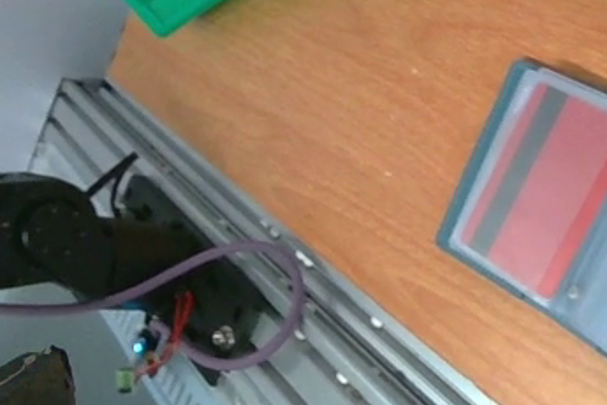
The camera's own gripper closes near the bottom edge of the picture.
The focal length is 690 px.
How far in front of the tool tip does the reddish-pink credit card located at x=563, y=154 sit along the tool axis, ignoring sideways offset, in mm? About 206 mm.
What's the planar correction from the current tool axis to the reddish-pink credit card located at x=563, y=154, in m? The sideways and vertical offset from the gripper's axis to the reddish-pink credit card located at x=563, y=154 is 0.077 m to the right and 0.067 m down.
